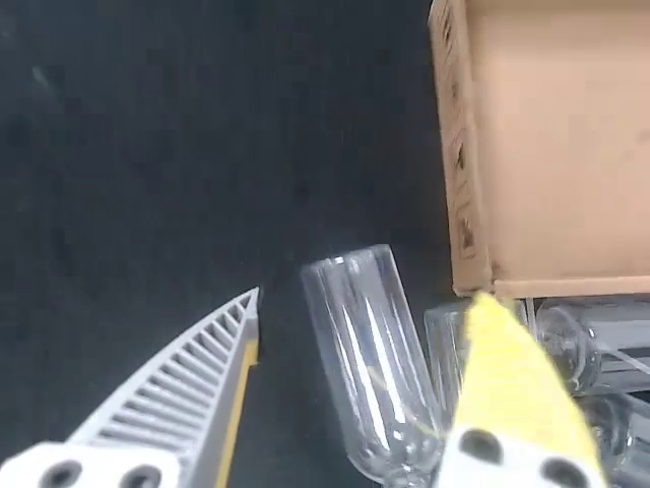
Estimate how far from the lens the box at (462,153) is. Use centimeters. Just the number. 19
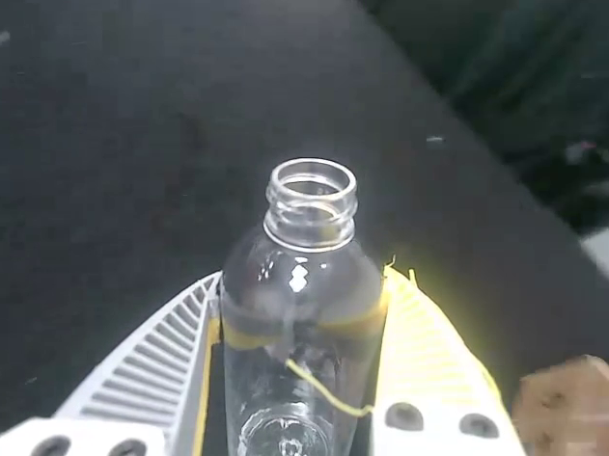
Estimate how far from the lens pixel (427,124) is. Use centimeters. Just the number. 42
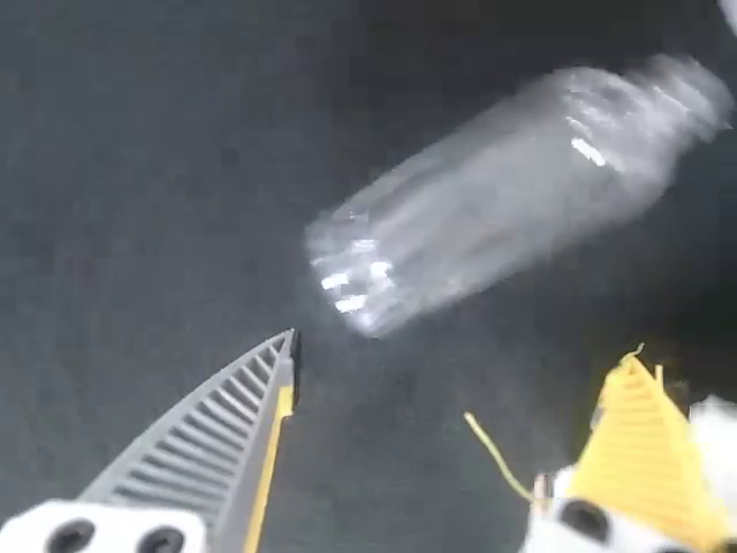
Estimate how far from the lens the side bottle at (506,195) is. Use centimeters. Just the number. 18
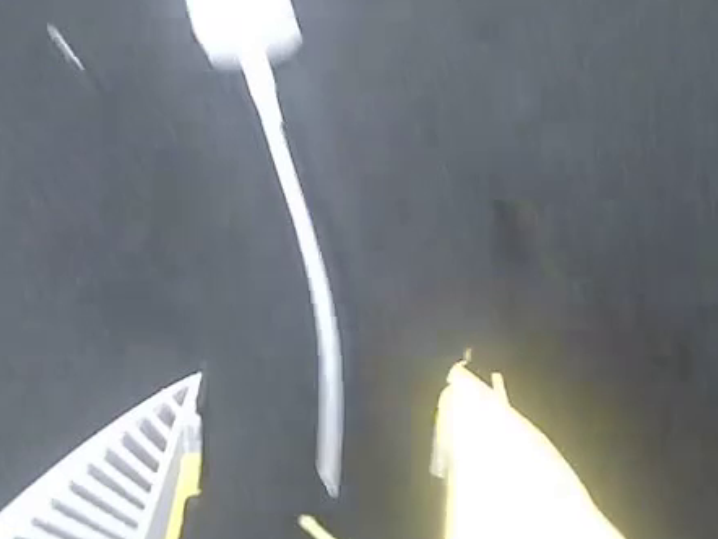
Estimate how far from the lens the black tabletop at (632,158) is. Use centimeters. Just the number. 19
